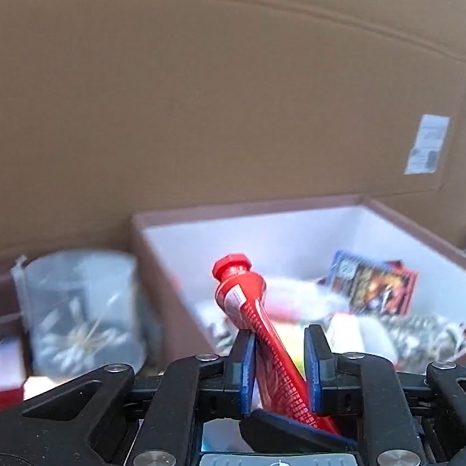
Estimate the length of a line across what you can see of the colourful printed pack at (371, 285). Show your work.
Physical span ≈ 9.4 cm
Edge pixels: (326, 277), (412, 293)
Span in pixels = sqrt((412 - 326)^2 + (293 - 277)^2) = 87 px
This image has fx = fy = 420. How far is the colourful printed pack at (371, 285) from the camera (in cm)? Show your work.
Distance from the camera = focal length * physical span / span in pixels = 420 * 9.4 / 87 = 45.4 cm
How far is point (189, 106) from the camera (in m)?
0.355
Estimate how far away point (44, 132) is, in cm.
29.2
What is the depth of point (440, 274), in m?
0.448
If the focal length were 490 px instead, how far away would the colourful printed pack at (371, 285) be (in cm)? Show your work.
Distance from the camera = focal length * physical span / span in pixels = 490 * 9.4 / 87 = 52.9 cm
